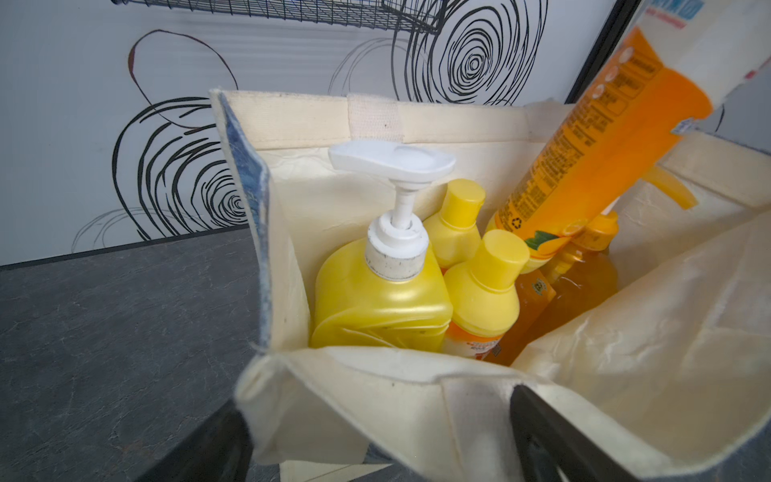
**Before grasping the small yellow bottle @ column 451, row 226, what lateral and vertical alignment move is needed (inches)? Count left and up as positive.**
-2.0, 0.3

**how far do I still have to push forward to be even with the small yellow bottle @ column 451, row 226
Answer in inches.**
4.9

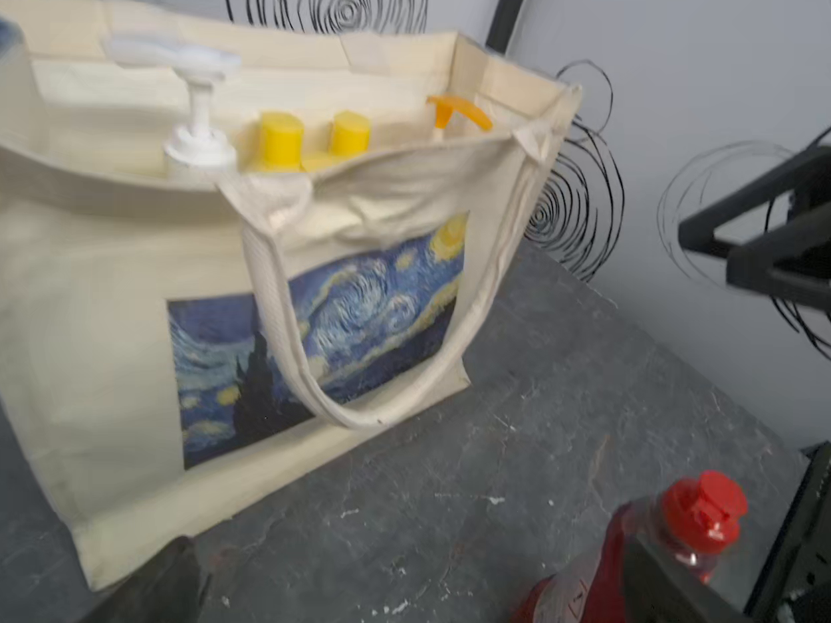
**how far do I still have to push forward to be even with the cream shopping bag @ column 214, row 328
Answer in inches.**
5.0

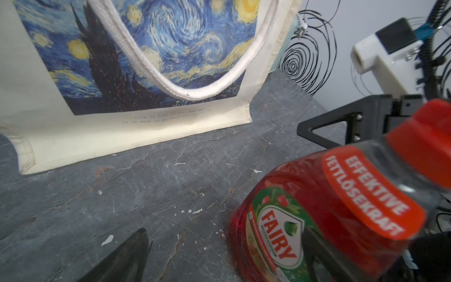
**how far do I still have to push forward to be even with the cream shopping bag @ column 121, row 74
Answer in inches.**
4.3

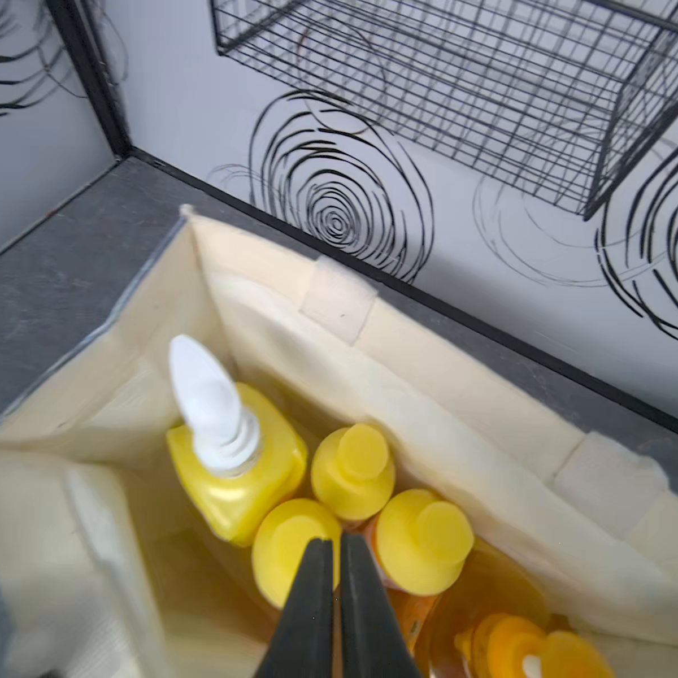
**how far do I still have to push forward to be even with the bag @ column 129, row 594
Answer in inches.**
1.7

